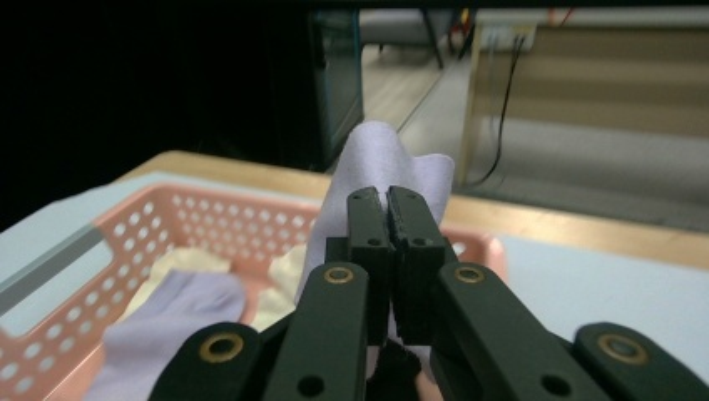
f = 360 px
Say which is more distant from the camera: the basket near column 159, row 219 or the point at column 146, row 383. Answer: That would be the basket near column 159, row 219.
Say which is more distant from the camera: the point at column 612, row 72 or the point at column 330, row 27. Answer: That would be the point at column 330, row 27.
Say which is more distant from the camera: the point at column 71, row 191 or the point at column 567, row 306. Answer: That would be the point at column 71, row 191.
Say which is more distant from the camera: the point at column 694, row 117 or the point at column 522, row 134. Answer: That would be the point at column 522, row 134.
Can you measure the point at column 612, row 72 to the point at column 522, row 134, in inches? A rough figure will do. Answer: It's about 36 inches.
